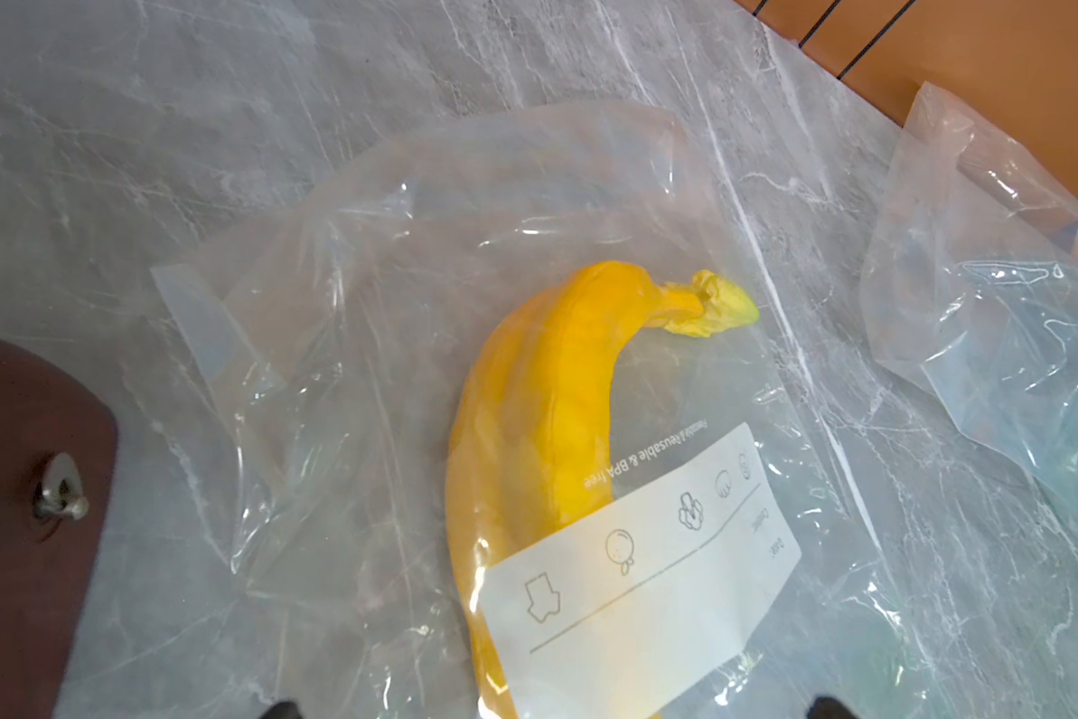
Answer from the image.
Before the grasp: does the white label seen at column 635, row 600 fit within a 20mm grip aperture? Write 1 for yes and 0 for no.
0

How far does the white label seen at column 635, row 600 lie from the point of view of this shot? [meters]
0.169m.

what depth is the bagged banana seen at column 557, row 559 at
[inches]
6.4in.

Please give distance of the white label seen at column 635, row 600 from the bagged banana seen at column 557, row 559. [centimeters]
2.6cm.

